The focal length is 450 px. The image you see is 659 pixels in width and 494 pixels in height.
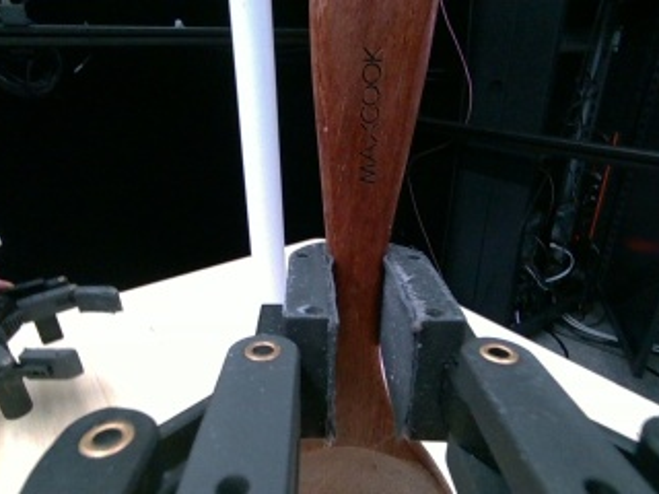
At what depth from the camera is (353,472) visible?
92 millimetres

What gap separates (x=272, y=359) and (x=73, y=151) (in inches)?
44.25

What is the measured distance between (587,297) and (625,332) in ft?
1.019

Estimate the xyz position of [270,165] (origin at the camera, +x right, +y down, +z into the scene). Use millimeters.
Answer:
(-32, -45, 245)

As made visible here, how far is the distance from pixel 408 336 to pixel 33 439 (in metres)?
0.428

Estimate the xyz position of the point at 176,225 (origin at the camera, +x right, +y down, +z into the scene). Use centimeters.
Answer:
(-41.4, -5.8, 118.8)

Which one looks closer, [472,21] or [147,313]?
[147,313]

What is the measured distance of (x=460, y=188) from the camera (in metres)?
1.432

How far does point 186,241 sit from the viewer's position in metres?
1.219

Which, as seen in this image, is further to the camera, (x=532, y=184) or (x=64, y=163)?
(x=532, y=184)

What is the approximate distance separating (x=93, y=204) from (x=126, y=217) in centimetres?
8.2

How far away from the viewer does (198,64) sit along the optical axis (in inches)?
42.71

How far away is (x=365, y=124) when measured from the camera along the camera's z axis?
0.254 feet

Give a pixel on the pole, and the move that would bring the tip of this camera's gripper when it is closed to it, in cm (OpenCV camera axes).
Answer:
(258, 132), offset (-4.2, -6.7, 12.4)

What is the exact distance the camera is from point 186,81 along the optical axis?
3.553 ft

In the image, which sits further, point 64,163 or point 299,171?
point 299,171

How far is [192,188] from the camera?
117.8 cm

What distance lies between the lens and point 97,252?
43.33 inches
